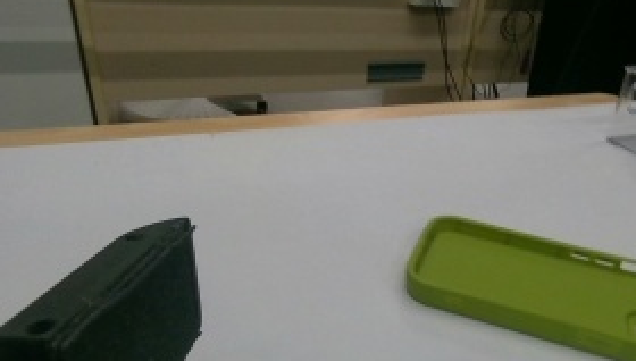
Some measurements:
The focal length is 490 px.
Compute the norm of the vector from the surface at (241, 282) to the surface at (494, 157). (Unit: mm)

263mm

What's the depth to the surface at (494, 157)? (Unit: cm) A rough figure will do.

42cm

